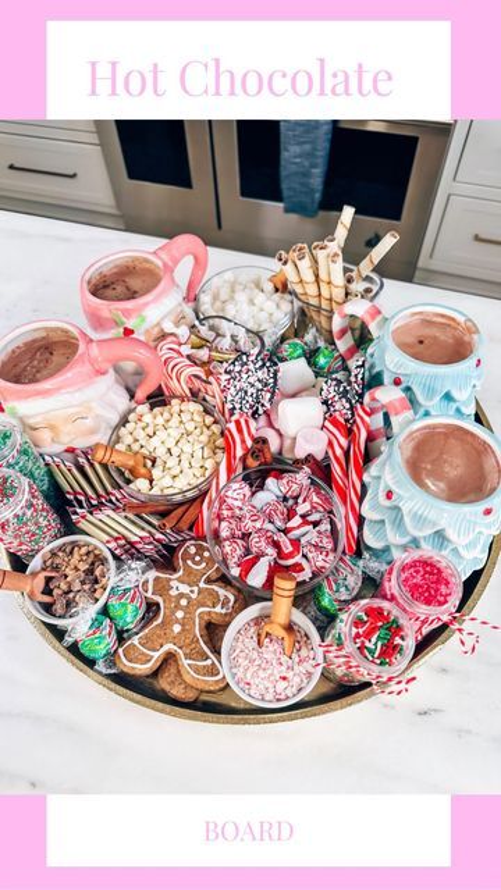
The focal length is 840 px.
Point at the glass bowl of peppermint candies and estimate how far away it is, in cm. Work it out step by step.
Position in the image: (274, 529)
Opposite edges: (208, 534), (341, 523)
Span in the image = sqrt((341 - 208)^2 + (534 - 523)^2) = 133 px
Real span ≈ 11.1 cm
Depth = focal length * real span / span in the image = 840 * 11.1 / 133 = 70.1 cm
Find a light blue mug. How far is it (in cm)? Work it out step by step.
Position in the image: (414, 370)
Opposite edges: (337, 313), (476, 390)
Span in the image = sqrt((476 - 337)^2 + (390 - 313)^2) = 159 px
Real span ≈ 13.4 cm
Depth = focal length * real span / span in the image = 840 * 13.4 / 159 = 70.8 cm
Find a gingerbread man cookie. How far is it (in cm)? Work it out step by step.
Position in the image: (183, 622)
Opposite edges: (164, 690), (206, 544)
Span in the image = sqrt((206 - 164)^2 + (690 - 544)^2) = 152 px
Real span ≈ 12.5 cm
Depth = focal length * real span / span in the image = 840 * 12.5 / 152 = 69.1 cm
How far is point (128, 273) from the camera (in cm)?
80.1
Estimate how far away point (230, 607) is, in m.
0.693
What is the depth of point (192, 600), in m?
0.695
